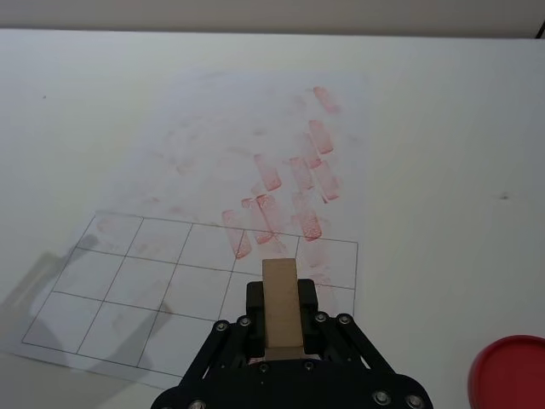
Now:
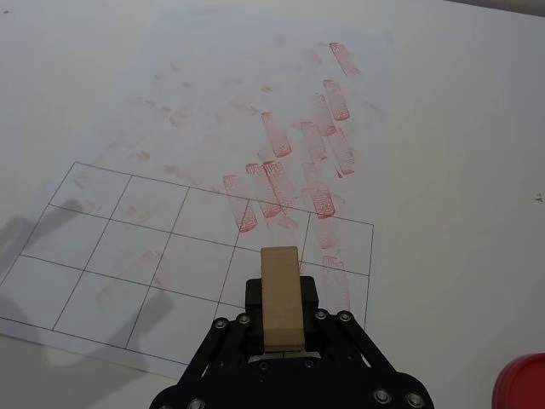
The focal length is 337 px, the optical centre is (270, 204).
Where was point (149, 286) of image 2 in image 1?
[158, 311]
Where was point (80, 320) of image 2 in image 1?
[99, 344]
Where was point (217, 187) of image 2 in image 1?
[216, 221]
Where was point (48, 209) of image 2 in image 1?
[76, 251]
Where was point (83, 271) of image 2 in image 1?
[103, 301]
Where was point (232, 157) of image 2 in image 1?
[229, 194]
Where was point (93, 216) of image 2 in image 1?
[112, 254]
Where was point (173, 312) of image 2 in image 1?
[178, 332]
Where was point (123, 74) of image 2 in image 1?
[138, 135]
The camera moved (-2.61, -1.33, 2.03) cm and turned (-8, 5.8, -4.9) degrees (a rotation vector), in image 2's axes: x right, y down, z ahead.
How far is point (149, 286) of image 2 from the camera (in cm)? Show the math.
Same point in image 1: (158, 311)
Lens distortion: small
Corrected for the turn = (158, 311) rotated by (8, -5.8, 4.9) degrees = (116, 253)
Parallax in x = 116 - 149 = -33 px
Pixels from centre = 116 - 270 = -154 px
Depth = (focal length · move right - pixels from centre · move ahead) / parallax = (337 · (-2.61) - (-154) · 2.03) / (-33) = (-879.57 - (-312.62)) / (-33) = -566.95 / (-33) = 17.2 cm
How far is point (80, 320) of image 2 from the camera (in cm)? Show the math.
Same point in image 1: (99, 344)
Lens distortion: small
Corrected for the turn = (99, 344) rotated by (8, -5.8, 4.9) degrees = (53, 282)
Parallax in y = 282 - 320 = -38 px
Pixels from centre = 282 - 204 = 78 px
Depth = (focal length · move down - pixels from centre · move ahead) / parallax = (337 · (-1.33) - 78 · 2.03) / (-38) = (-448.21 - 158.34) / (-38) = -606.55 / (-38) = 16.0 cm
